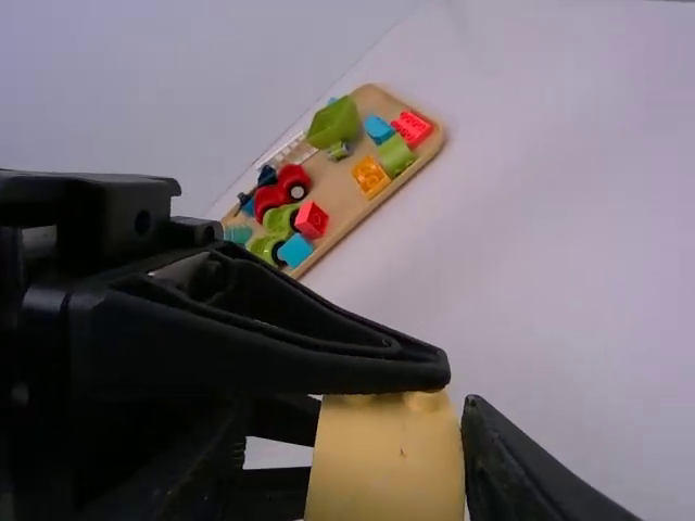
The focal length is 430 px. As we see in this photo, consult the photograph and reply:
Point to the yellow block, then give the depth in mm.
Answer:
(384,466), 84 mm

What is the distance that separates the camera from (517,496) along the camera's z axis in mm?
66

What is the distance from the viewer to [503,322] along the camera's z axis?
303mm

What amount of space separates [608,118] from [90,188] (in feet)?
1.238

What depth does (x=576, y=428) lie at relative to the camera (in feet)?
0.783

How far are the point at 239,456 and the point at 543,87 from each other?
439 millimetres

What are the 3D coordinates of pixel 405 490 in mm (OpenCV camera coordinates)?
(11, 43, 82)

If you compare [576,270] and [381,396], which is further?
[576,270]

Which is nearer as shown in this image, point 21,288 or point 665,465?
point 21,288

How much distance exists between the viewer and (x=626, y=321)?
252mm

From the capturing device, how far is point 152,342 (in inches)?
3.20

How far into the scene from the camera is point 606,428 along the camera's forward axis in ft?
0.754

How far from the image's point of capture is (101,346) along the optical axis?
7.9cm

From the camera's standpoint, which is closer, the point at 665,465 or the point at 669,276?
the point at 665,465

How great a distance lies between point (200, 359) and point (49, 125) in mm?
765

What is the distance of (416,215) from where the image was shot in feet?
1.392

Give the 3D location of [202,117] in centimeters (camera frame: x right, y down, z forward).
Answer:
(-25.0, -25.3, 72.5)

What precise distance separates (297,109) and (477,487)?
30.07 inches
